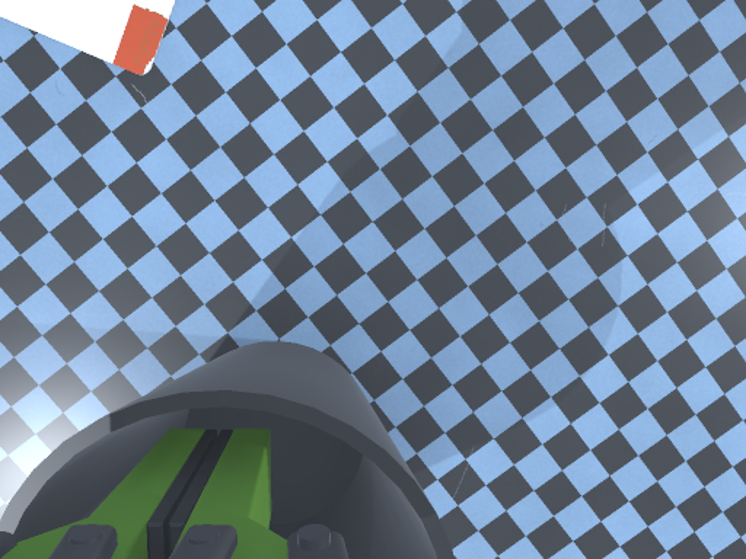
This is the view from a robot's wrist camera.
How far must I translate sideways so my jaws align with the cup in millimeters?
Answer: right 10 mm
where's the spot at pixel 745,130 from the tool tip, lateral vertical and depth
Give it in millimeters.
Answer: right 143 mm, up 75 mm and forward 68 mm
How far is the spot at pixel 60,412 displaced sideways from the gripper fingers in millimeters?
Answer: left 62 mm
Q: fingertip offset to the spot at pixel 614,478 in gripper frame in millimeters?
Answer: right 109 mm, down 33 mm and forward 68 mm
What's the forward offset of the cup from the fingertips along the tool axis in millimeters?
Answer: 62 mm
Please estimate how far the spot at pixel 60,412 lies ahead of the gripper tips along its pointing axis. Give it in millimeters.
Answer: 64 mm
